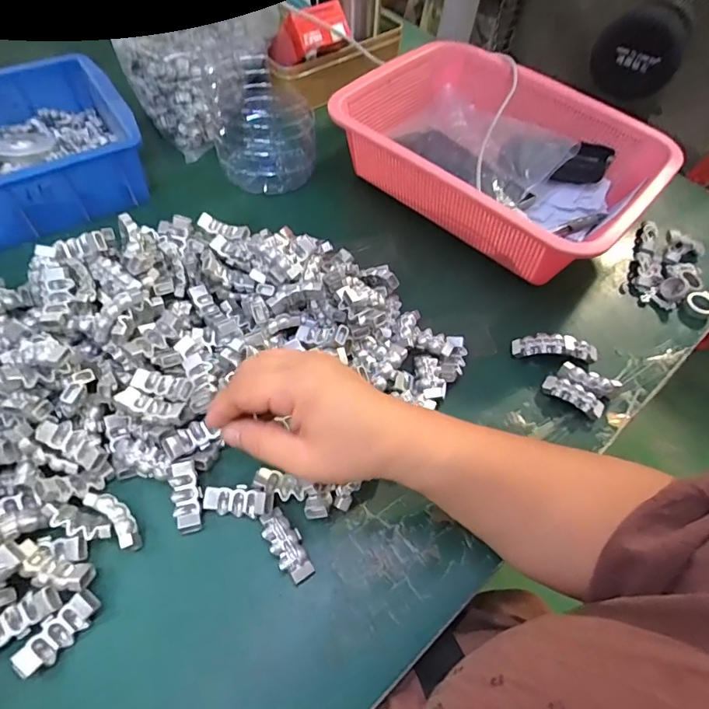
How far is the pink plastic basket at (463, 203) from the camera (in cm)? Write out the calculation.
Endpoints: (368, 71), (626, 233)
Actual span ≈ 31.9 cm
Span in pixels = √((626 − 368)² + (233 − 71)²) = 305 px
Focal length ≈ 470 px
Distance from the camera = focal length × actual span ÷ span in pixels = 470 × 31.9 ÷ 305 = 49.2 cm
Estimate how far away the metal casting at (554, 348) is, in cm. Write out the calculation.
Endpoints: (511, 344), (596, 350)
Actual span ≈ 7.4 cm
Span in pixels = √((596 − 511)² + (350 − 344)²) = 85 px
Distance from the camera = focal length × actual span ÷ span in pixels = 470 × 7.4 ÷ 85 = 40.9 cm
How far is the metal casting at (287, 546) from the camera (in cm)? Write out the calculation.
Endpoints: (268, 513), (305, 580)
Actual span ≈ 5.0 cm
Span in pixels = √((305 − 268)² + (580 − 513)²) = 77 px
Distance from the camera = focal length × actual span ÷ span in pixels = 470 × 5.0 ÷ 77 = 30.5 cm
